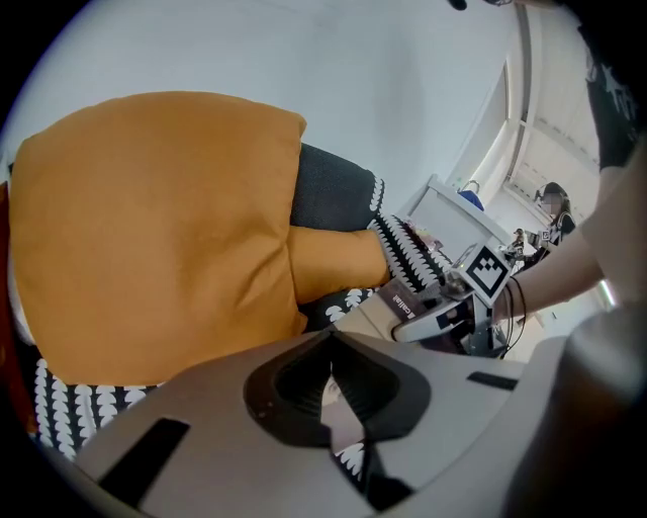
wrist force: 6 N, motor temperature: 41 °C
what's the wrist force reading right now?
6 N
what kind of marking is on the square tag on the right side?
a black and white pixel-like marker
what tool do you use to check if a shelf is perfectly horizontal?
a spirit level
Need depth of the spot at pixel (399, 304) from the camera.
21.0 cm
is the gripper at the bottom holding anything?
no, nothing that i can see
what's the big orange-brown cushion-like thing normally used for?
leaning or resting on
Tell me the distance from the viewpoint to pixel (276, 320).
18.8 cm
